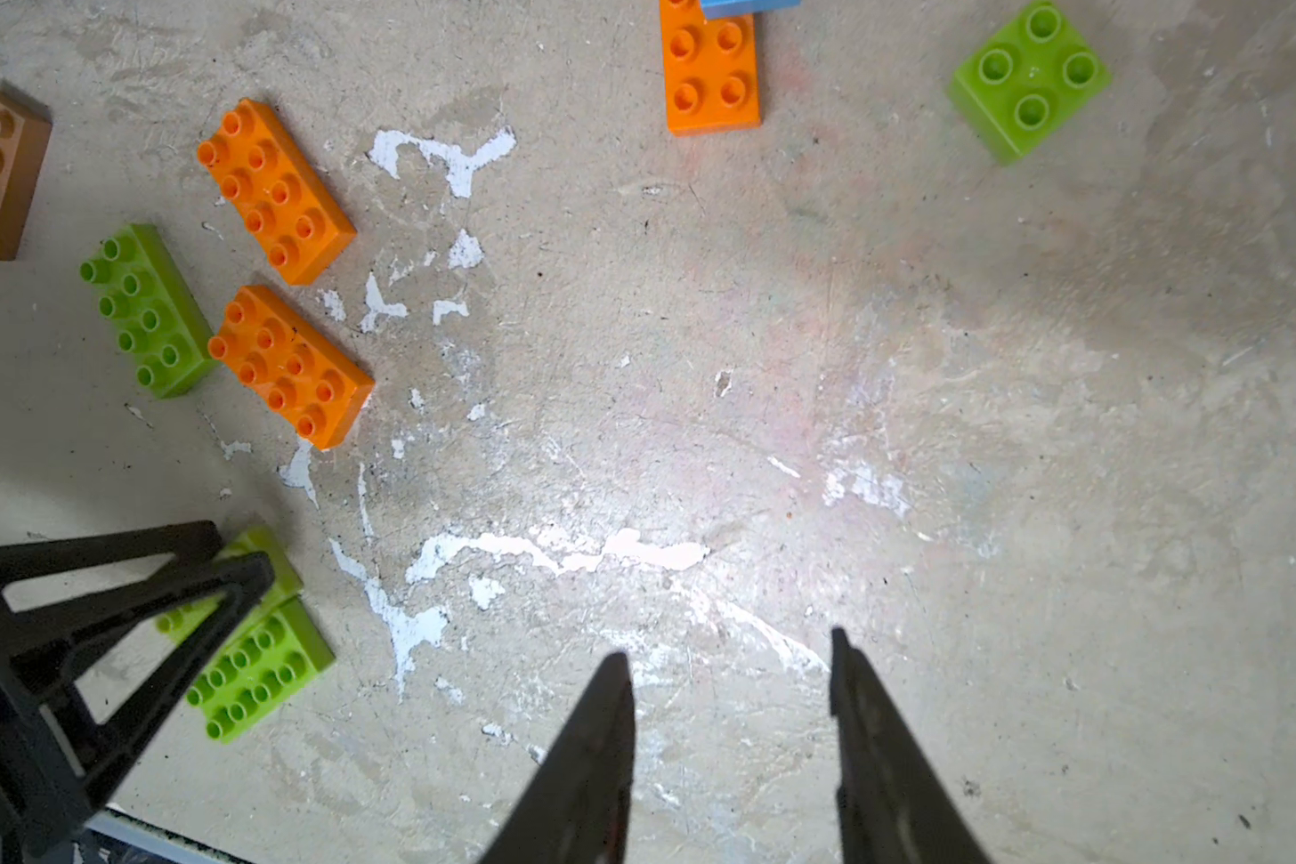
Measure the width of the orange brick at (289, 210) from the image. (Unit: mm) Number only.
33

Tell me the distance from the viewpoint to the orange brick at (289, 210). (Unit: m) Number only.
0.235

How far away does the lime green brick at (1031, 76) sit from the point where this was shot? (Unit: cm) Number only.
17.5

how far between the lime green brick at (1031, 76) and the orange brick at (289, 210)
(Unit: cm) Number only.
26.8

